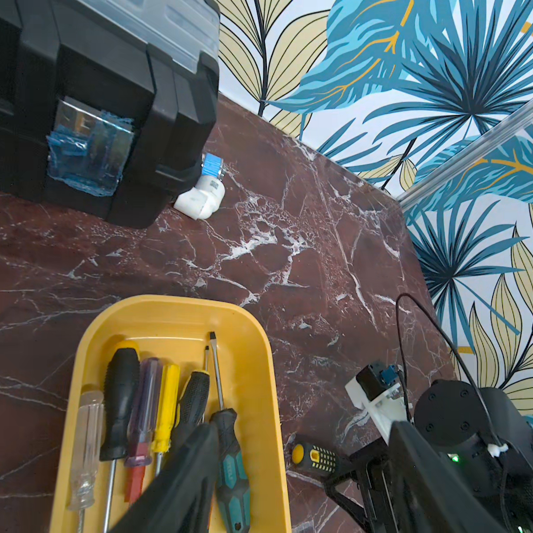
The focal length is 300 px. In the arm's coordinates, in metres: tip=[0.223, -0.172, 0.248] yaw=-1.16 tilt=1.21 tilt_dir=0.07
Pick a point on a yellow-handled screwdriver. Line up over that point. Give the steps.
Yellow-handled screwdriver: at (171, 371)
Where the gripper would land: (111, 465)
Error right in the image ≈ 0.028 m
Error up in the image ≈ 0.072 m
Image right, in the arm's axes = (cos(yaw), sin(yaw)) = (cos(-1.16), sin(-1.16)) = (0.399, -0.917)
Image up, in the arm's axes = (-sin(yaw), cos(yaw)) = (0.917, 0.399)
Move = error right × image right + error up × image up = 0.028 × (0.399, -0.917) + 0.072 × (0.917, 0.399) = (0.077, 0.003) m
Goal = tip + move = (0.223, -0.172) + (0.077, 0.003) = (0.300, -0.169) m
Distance to move = √(0.077² + 0.003²) = 0.077 m
Lined up before the move (within 0.02 m)? 0.077 ≥ 0.02, so no
